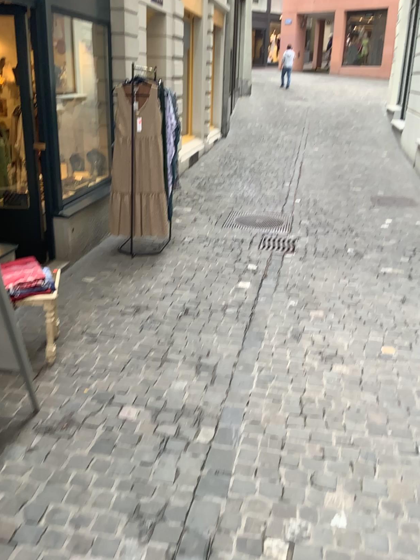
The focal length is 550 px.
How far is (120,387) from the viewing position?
303cm

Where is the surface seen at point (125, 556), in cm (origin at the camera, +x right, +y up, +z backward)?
(-30, -97, -194)

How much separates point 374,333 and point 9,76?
130 inches

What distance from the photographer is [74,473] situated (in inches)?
92.2

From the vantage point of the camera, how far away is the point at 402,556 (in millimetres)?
1965

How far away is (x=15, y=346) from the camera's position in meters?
2.54

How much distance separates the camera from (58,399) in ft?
9.43

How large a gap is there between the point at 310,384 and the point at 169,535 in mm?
1314

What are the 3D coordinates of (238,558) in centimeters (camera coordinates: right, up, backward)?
(10, -97, -193)

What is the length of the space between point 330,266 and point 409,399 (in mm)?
2016

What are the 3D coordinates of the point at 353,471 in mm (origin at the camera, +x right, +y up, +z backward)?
(624, -831, -2387)

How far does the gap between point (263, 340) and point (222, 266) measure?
1288 mm

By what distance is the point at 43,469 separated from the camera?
7.75ft

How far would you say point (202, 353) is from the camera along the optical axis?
342 cm

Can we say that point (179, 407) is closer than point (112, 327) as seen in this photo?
Yes

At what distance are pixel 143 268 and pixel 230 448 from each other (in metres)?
2.50

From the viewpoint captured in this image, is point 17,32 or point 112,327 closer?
point 112,327

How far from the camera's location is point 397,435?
2.64 m

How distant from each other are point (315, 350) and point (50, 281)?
169 cm

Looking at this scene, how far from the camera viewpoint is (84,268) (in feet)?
15.9

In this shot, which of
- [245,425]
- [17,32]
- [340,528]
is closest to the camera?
[340,528]

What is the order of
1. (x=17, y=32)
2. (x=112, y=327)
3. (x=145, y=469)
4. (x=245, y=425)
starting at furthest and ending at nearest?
(x=17, y=32) → (x=112, y=327) → (x=245, y=425) → (x=145, y=469)
